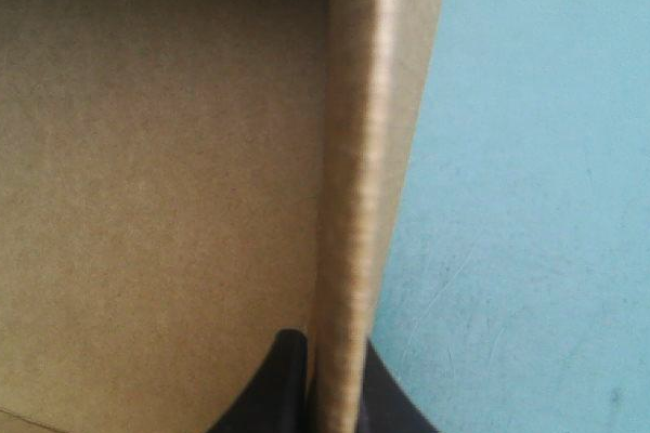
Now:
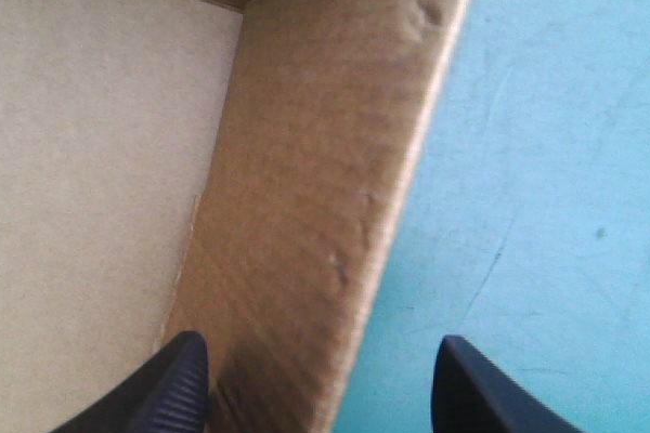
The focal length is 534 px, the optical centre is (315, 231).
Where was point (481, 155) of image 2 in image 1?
[488, 375]
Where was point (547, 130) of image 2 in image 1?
[529, 365]
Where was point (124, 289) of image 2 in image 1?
hidden
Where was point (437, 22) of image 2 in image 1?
moved
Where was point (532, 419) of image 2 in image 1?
on the gripper
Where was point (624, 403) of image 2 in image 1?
out of view
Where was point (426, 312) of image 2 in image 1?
out of view
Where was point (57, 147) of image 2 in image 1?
hidden
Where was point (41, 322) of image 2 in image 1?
out of view
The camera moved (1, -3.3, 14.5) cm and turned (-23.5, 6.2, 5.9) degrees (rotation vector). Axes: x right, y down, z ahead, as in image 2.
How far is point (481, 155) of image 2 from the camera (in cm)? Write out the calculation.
Same point in image 1: (488, 375)
Lens distortion: small
Corrected for the turn = (488, 375) rotated by (23.5, -6.2, -5.9) degrees = (425, 137)
Disparity in x = 425 - 481 = -56 px
Pixels from centre = 425 - 315 = 110 px
Depth = (focal length * move right - pixels from centre * move ahead) / disparity = (534 * 1 - 110 * 14.5) / (-56) = (534 - 1595) / (-56) = -1061 / (-56) = 18.9 cm
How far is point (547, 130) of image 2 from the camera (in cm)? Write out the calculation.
Same point in image 1: (529, 365)
Lens distortion: small
Corrected for the turn = (529, 365) rotated by (23.5, -6.2, -5.9) degrees = (463, 123)
Disparity in x = 463 - 547 = -84 px
Pixels from centre = 463 - 315 = 148 px
Depth = (focal length * move right - pixels from centre * move ahead) / disparity = (534 * 1 - 148 * 14.5) / (-84) = (534 - 2146) / (-84) = -1612 / (-84) = 19.2 cm
